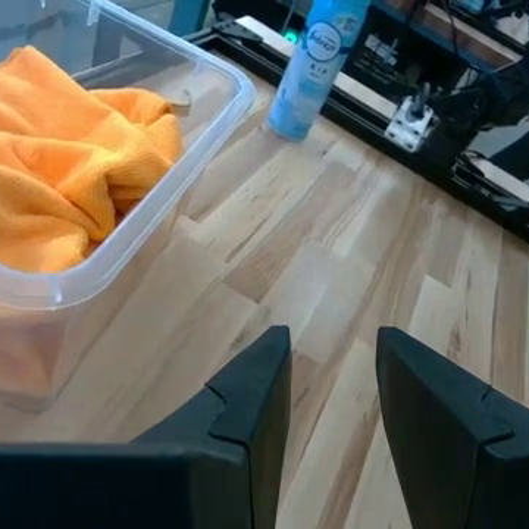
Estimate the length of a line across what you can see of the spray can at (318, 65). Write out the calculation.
Real span ≈ 6.0 cm
Endpoints: (291, 54), (338, 74)
Span in the image = √((338 - 291)² + (74 - 54)²) = 51 px
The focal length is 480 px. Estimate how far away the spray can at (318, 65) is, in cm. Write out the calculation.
Distance = focal length × real span / span in the image = 480 × 6.0 / 51 = 56.5 cm
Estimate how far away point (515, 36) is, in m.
1.63
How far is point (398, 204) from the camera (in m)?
0.61
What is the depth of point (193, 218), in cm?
45.0
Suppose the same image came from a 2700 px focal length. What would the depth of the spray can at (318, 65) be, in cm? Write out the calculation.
Distance = focal length × real span / span in the image = 2700 × 6.0 / 51 = 317.6 cm
